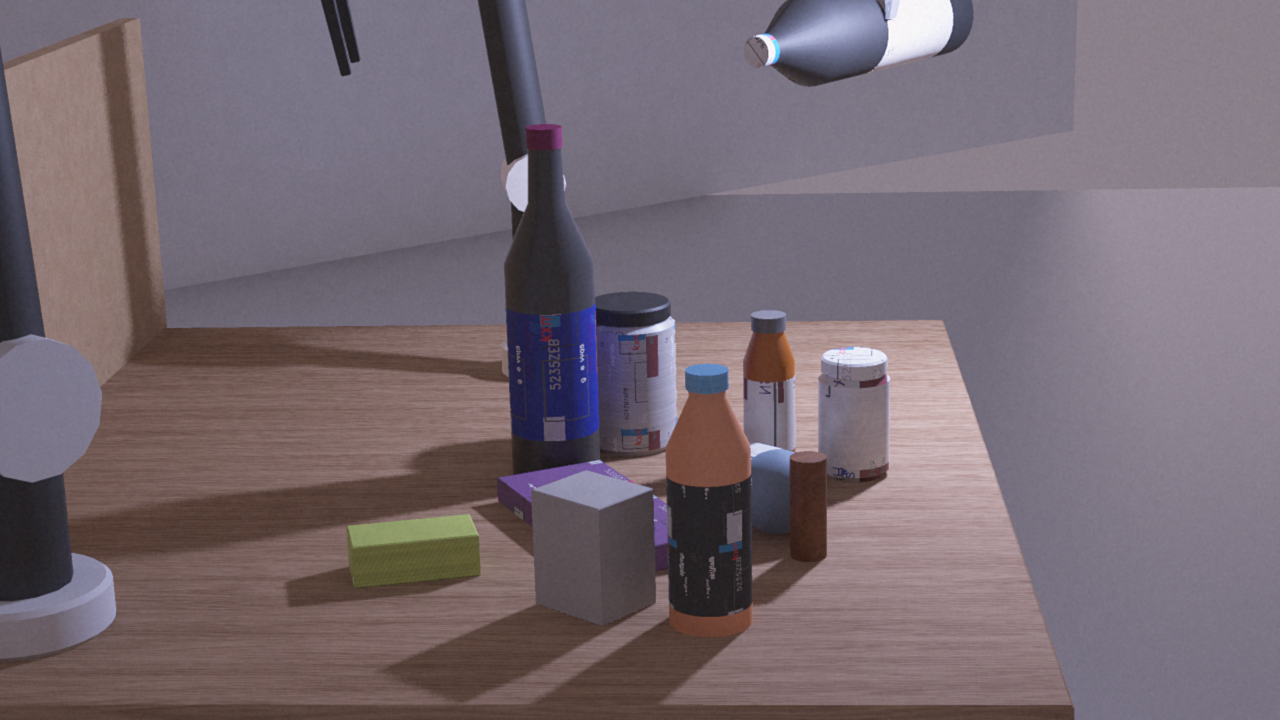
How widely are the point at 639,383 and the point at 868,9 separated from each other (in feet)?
1.54

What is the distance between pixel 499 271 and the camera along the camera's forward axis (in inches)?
207.76

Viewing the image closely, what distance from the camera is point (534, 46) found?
5.70 meters

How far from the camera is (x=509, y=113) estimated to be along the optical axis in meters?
2.02

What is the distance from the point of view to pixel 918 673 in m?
1.39

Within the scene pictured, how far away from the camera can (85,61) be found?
6.784 feet

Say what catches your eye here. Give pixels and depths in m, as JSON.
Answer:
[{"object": "box", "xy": [594, 547], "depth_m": 1.462}, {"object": "cylinder", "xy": [808, 506], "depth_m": 1.574}]

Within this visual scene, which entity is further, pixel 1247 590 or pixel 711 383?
pixel 1247 590

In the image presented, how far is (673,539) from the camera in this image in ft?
4.75

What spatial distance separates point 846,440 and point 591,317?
23.7cm

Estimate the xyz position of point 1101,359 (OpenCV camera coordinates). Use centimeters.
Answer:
(96.2, -0.1, 435.3)

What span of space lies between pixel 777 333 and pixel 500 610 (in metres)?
0.40

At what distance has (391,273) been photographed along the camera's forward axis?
208.10 inches

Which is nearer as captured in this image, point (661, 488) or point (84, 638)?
point (84, 638)

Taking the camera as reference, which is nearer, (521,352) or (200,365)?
(521,352)

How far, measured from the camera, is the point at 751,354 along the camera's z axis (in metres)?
1.78

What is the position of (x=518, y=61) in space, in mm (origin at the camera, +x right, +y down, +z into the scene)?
(-117, -287, 2005)

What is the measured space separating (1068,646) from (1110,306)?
1978 mm
